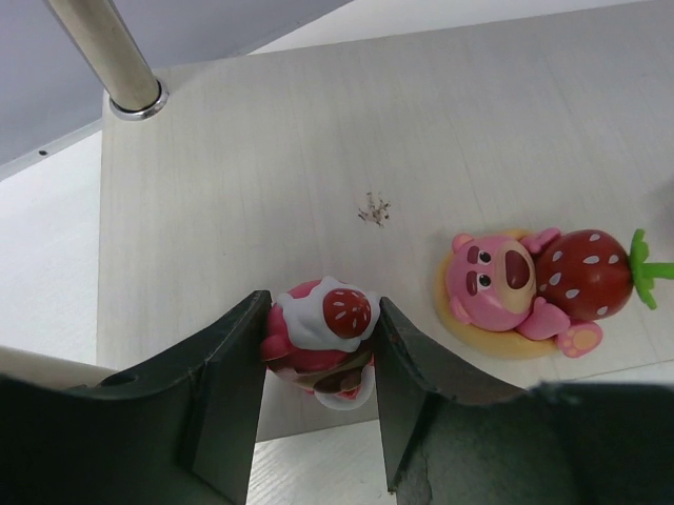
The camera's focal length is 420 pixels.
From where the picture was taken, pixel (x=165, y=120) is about 216 millimetres away.
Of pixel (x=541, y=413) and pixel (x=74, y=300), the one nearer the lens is pixel (x=541, y=413).
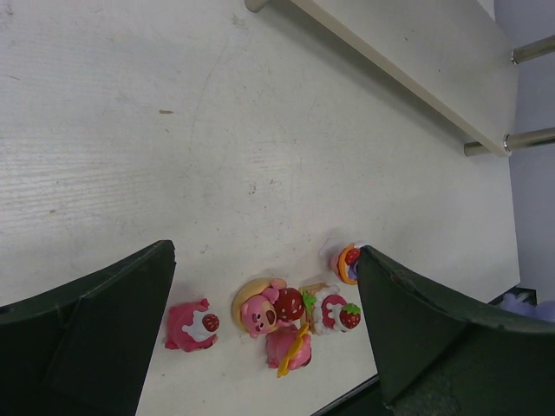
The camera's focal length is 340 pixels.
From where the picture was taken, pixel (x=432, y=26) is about 437 millimetres away.
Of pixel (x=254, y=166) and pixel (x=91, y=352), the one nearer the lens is pixel (x=91, y=352).
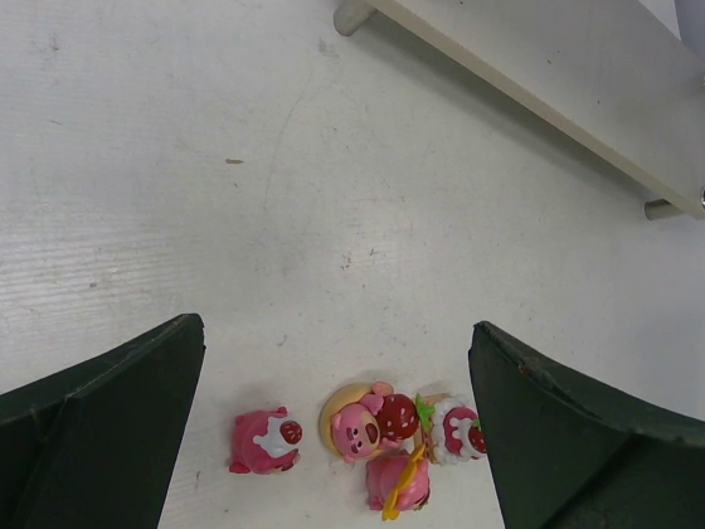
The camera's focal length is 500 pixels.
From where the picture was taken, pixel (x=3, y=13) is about 284 millimetres away.
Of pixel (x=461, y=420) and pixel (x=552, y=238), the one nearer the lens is pixel (x=461, y=420).
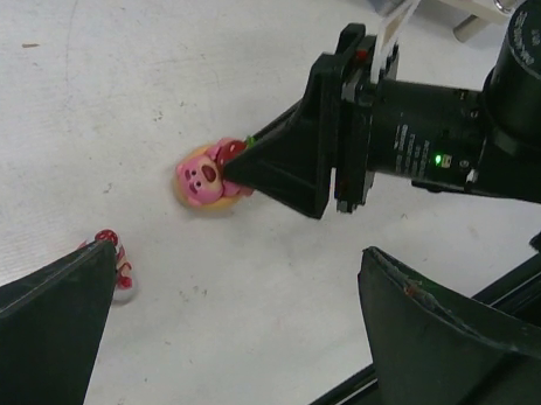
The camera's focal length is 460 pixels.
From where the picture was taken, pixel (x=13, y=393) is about 85 millimetres away.
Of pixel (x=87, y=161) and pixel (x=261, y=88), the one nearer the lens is pixel (x=87, y=161).
